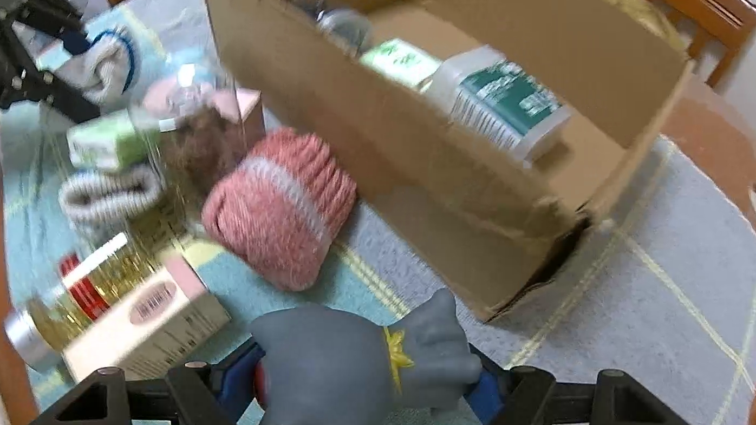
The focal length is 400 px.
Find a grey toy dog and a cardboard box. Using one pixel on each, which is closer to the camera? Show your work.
Grey toy dog: at (335, 372), depth ≈ 11.1 cm
Cardboard box: at (494, 226), depth ≈ 15.4 cm
Depths: 11.1 < 15.4
Closer to the camera: grey toy dog
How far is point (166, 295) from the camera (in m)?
0.165
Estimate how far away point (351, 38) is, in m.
0.276
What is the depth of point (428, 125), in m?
0.148
